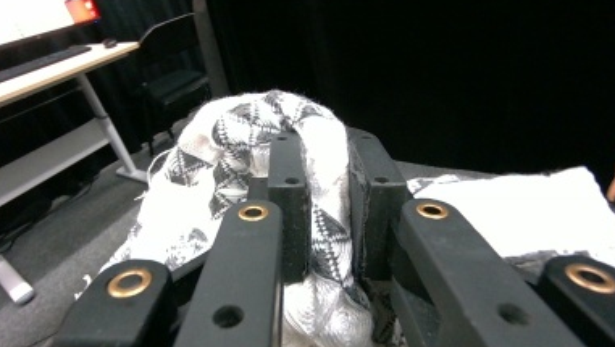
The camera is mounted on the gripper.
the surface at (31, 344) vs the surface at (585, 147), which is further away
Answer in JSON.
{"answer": "surface at (31, 344)"}
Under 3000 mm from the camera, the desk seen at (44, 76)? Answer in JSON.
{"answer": true}
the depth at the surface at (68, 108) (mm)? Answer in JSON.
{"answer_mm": 1732}
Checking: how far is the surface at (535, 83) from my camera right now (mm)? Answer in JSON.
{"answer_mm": 979}
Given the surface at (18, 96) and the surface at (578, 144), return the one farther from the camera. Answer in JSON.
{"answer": "surface at (18, 96)"}
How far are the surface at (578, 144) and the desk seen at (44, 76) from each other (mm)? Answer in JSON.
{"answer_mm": 1819}
